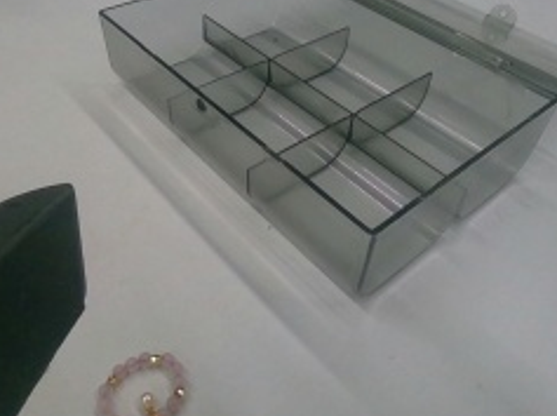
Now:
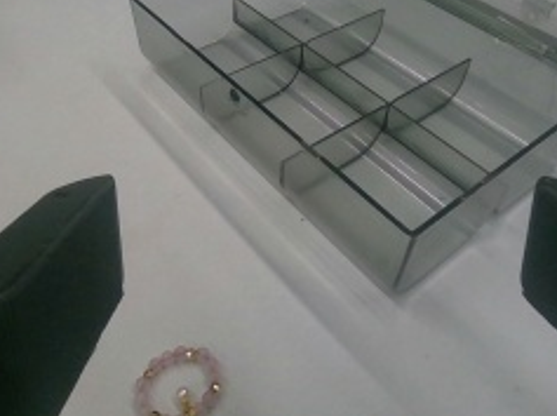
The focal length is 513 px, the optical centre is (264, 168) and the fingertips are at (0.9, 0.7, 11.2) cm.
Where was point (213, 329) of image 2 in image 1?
[178, 335]
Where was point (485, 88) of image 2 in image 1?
[447, 102]
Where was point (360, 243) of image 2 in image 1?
[325, 247]
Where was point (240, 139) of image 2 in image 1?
[210, 152]
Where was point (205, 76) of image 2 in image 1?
[174, 90]
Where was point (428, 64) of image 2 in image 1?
[392, 79]
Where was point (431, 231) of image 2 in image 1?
[390, 230]
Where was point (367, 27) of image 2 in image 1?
[333, 44]
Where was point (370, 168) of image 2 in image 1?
[336, 176]
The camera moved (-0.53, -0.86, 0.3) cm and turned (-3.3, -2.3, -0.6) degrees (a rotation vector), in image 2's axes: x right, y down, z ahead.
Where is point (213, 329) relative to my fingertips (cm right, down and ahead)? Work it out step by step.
Match in image 1: (178, 335)
Lens distortion: small
Corrected for the turn = (178, 335) rotated by (3.3, 2.3, 0.6) degrees = (199, 301)
Shift in y = 301 − 329 = -28 px
Pixels from centre = 301 − 168 = 133 px
Depth = (focal length × move down − pixels from centre × move ahead) ÷ shift = (513 × (-0.86) − 133 × 0.3) ÷ (-28) = (-441.18 − 39.9) ÷ (-28) = -481.08 ÷ (-28) = 17.2 cm
Right of the camera = (x − centre x) × depth ÷ focal length = (213 − 264) × 17.2 ÷ 513 = -1.7 cm
Down from the camera = (y − centre y) × depth ÷ focal length = (329 − 168) × 17.2 ÷ 513 = 5.4 cm
From the fingertips = (right, down, depth) − fingertips = (-1.7, 5.4, 17.2) − (0.9, 0.7, 11.2) = (-2.6, 4.7, 6.0) cm
Between the fingers? no
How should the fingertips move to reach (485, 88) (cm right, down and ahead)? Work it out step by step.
Match in image 1: (447, 102)
Lens distortion: small, but the shift is too small to rely on once the turn is undone
Depth by eye ≈ 25.4 cm
Right of the camera = (x − centre x) × depth ÷ focal length = (485 − 264) × 25.4 ÷ 513 = 10.9 cm
Down from the camera = (y − centre y) × depth ÷ focal length = (88 − 168) × 25.4 ÷ 513 = -4.0 cm
From the fingertips = (right, down, depth) − fingertips = (10.9, -4.0, 25.4) − (0.9, 0.7, 11.2) = (10.0, -4.7, 14.2) cm
Between the fingers? no
